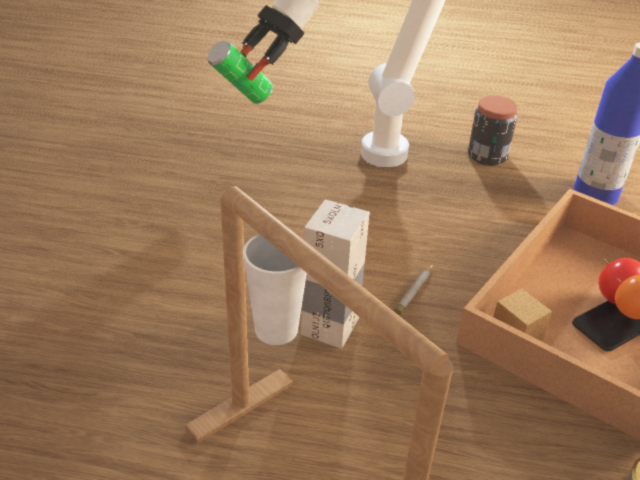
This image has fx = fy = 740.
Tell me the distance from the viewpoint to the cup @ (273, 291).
0.75 metres

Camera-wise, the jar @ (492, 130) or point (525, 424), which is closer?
point (525, 424)

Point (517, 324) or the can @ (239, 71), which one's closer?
point (517, 324)

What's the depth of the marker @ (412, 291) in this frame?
1.22 metres

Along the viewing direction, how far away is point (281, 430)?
1.01 metres

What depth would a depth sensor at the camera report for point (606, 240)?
1.35 metres

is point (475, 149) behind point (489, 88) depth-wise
no

